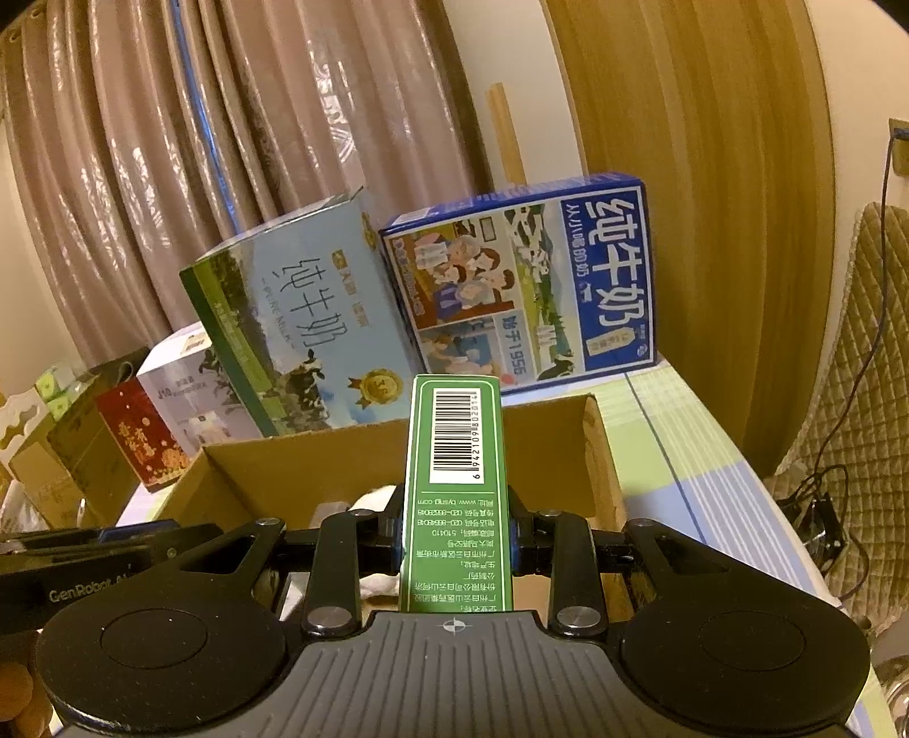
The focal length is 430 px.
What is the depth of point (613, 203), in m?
0.385
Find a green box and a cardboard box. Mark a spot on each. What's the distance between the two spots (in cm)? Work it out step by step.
Green box: at (455, 567), depth ≈ 9.4 cm
Cardboard box: at (525, 285), depth ≈ 44.1 cm
Difference across the image ≈ 17.3 cm
Depth difference = 44.1 − 9.4 = 34.7 cm
Distance = √(difference across the image² + depth difference²) = √(17.3² + 34.7²) = 38.8 cm
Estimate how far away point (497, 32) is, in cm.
55.0
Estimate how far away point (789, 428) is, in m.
0.726
